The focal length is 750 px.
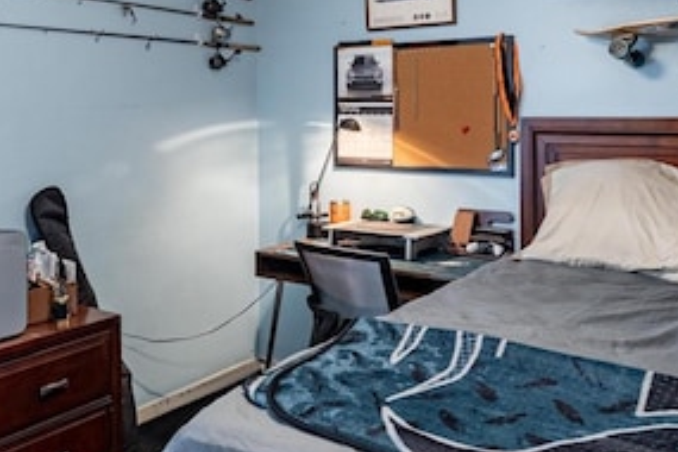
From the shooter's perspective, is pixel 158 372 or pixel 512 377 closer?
pixel 512 377

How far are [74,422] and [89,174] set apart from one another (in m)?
1.03

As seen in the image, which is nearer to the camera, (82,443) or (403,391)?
(403,391)

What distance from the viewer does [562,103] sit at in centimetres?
318

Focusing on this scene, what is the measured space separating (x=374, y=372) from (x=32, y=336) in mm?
1302

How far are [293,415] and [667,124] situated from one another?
2.09 metres

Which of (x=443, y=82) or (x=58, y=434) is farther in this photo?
(x=443, y=82)

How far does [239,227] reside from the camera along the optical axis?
397 centimetres

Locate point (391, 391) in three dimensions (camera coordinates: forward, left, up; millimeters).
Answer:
(1614, -101, -329)

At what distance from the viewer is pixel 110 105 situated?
124 inches

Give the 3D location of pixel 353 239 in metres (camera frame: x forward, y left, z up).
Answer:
(3.40, -0.05, -0.05)

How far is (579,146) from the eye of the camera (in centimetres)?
311

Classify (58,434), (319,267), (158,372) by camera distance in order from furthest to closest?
(158,372)
(319,267)
(58,434)

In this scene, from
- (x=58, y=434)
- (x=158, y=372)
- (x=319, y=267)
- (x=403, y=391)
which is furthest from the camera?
(x=158, y=372)

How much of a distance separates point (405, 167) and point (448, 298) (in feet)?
4.49

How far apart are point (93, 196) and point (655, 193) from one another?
2.17 meters

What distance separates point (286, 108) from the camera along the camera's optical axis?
3928 millimetres

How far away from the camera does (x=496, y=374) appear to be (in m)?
1.70

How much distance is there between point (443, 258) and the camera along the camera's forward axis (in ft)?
10.6

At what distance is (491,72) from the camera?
3.30 metres

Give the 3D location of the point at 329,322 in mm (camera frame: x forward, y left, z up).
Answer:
(3424, 54, -412)

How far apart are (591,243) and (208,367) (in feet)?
6.68

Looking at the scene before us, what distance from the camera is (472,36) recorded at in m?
3.35
